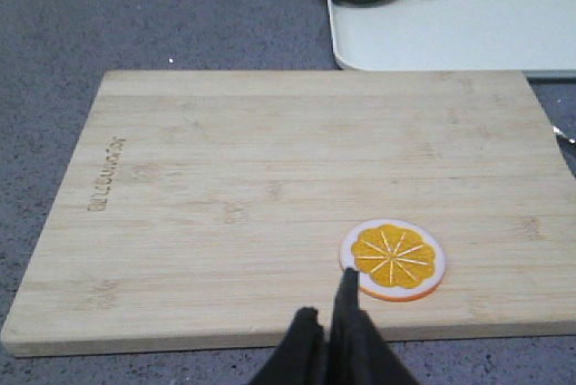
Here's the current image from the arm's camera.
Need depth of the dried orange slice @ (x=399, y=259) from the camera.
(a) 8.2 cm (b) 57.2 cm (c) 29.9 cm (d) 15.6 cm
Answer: (c) 29.9 cm
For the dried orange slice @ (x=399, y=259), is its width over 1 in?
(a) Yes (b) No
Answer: (a) Yes
